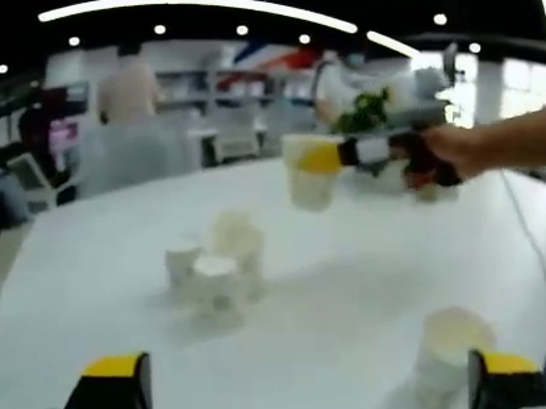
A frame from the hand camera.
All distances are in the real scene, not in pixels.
The distance of the spot at (100, 272) from the spot at (109, 212) is about 36.3 centimetres.
In terms of distance to the camera, between the spot at (109, 212) and the spot at (251, 11) the larger belongs to the spot at (251, 11).
Checking the spot at (200, 161) against the spot at (100, 272), the one with less depth is the spot at (100, 272).
A string stretched from the spot at (251, 11) to the spot at (379, 59) would measure 335.6 centimetres.
The picture puts the spot at (534, 264) at a depth of 38.8 centimetres.
The segment joining the spot at (458, 289) and the spot at (200, 161) has a length of 280.0 centimetres.
In camera coordinates, the spot at (379, 59) has a depth of 607.3 centimetres.
